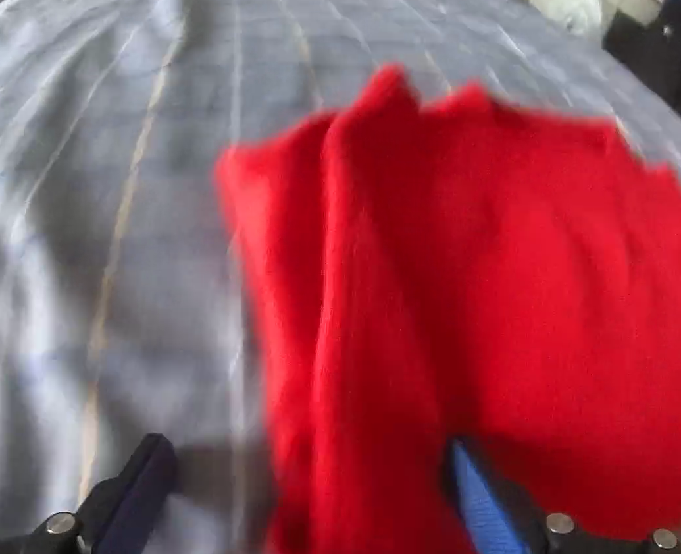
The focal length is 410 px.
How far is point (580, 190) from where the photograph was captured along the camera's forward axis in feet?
0.64

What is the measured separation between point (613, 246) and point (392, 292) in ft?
0.39

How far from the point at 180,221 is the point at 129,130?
0.261ft

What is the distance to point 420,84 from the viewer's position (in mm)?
252

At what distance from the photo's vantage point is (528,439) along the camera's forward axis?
103mm

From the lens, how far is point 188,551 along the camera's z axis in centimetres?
8.4

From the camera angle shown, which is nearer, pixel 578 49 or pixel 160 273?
pixel 160 273

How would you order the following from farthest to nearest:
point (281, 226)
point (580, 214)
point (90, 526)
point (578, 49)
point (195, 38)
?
point (578, 49) → point (195, 38) → point (580, 214) → point (281, 226) → point (90, 526)

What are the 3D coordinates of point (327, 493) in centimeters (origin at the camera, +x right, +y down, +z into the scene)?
(-0.2, 5.1, 8.7)

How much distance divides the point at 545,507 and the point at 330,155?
139 millimetres

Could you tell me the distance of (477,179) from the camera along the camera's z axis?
17.3cm

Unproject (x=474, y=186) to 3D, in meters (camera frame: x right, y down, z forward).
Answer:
(0.059, -0.041, 0.169)

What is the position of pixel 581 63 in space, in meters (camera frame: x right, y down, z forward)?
(0.310, -0.282, 0.400)

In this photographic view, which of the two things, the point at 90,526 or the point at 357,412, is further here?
the point at 357,412

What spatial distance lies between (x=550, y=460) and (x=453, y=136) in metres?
0.15

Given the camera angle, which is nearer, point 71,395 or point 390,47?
point 71,395

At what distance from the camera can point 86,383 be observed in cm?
10.7

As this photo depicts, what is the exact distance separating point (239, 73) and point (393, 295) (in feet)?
0.64

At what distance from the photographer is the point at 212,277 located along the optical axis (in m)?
0.14

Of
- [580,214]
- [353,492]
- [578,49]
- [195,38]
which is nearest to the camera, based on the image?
[353,492]

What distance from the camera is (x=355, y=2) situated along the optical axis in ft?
1.25

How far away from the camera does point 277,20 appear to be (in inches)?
12.12

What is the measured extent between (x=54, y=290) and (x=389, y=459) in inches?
5.01
